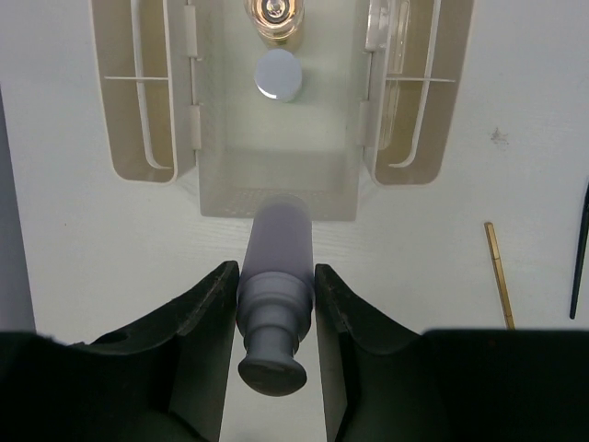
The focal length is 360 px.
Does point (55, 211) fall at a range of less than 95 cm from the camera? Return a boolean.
true
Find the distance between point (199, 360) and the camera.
8.5 cm
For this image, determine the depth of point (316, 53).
32.2 cm
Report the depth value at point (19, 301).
42.0 cm
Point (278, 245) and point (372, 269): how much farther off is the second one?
24.1 cm
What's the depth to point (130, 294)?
41.0 cm
